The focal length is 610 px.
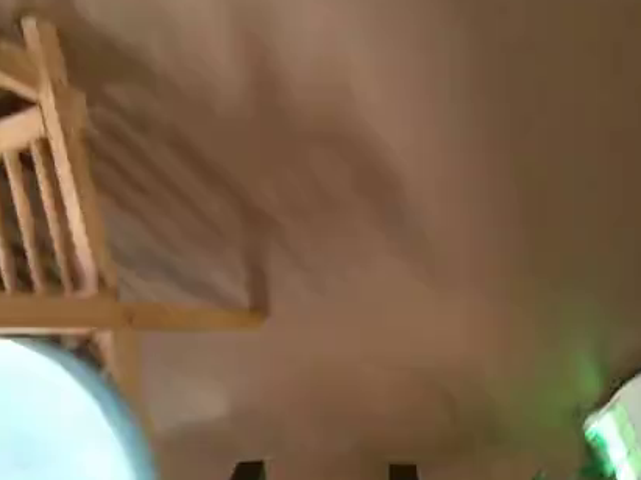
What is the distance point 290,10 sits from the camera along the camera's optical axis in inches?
15.23

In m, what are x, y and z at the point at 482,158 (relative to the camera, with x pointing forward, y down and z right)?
(0.439, -0.060, 0.119)

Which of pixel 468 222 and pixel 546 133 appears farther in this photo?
pixel 468 222

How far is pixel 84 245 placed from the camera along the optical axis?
1.241ft

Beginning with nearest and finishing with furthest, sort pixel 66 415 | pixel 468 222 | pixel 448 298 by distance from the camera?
1. pixel 66 415
2. pixel 468 222
3. pixel 448 298

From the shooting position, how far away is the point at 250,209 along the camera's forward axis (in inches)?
19.02

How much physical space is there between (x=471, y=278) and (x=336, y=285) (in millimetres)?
117

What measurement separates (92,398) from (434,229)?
27.7 centimetres

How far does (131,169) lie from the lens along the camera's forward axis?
1.538ft

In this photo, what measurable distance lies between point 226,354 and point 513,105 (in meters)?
0.353

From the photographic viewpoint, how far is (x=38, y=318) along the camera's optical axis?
11.96 inches

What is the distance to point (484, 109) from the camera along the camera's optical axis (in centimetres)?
41.6

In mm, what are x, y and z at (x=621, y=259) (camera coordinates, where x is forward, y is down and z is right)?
(486, 16, 251)

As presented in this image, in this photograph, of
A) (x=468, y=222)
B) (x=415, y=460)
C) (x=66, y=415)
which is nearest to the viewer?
(x=66, y=415)

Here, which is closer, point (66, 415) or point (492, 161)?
point (66, 415)

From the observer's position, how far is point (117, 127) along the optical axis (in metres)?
0.447

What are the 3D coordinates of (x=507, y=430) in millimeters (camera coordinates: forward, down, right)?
(639, 210, 206)

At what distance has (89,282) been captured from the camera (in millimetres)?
367

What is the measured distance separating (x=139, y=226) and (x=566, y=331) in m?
0.389

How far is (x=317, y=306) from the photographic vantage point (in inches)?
21.40

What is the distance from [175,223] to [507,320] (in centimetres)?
30.3

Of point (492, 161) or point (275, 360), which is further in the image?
point (275, 360)

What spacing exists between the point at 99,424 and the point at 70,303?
0.082 m
